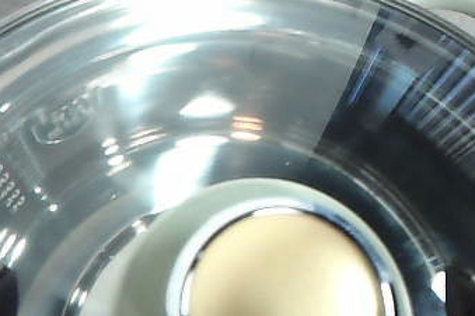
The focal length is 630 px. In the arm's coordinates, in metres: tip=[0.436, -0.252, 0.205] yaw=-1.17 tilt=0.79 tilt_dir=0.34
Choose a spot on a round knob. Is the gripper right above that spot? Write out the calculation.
Round knob: pixel (285, 308)
Where the gripper would land: (231, 284)
Error right in the picture ≈ 0.011 m
Error up in the picture ≈ -0.006 m
Picture right, in the arm's axes = (cos(yaw), sin(yaw)) = (cos(-1.17), sin(-1.17)) = (0.390, -0.921)
Picture up, in the arm's axes = (-sin(yaw), cos(yaw)) = (0.921, 0.390)
Move = error right · picture right + error up · picture up = 0.011 · (0.390, -0.921) + (-0.006) · (0.921, 0.390) = (-0.001, -0.012) m
New position = tip + move = (0.436, -0.252) + (-0.001, -0.012) = (0.435, -0.264) m
Length of the move = √((-0.001)² + (-0.012)²) = 0.012 m
Lined up (within 0.02 m)? 0.012 < 0.02, so yes
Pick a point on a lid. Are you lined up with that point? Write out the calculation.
Lid: pixel (142, 88)
Where the gripper would land: (231, 284)
Error right in the picture ≈ -0.028 m
Error up in the picture ≈ 0.087 m
Picture right, in the arm's axes = (cos(yaw), sin(yaw)) = (cos(-1.17), sin(-1.17)) = (0.390, -0.921)
Picture up, in the arm's axes = (-sin(yaw), cos(yaw)) = (0.921, 0.390)
Move = error right · picture right + error up · picture up = -0.028 · (0.390, -0.921) + 0.087 · (0.921, 0.390) = (0.069, 0.060) m
New position = tip + move = (0.436, -0.252) + (0.069, 0.060) = (0.505, -0.192) m
Length of the move = √(0.069² + 0.060²) = 0.091 m
Lined up (within 0.02 m)? 0.091 ≥ 0.02, so no
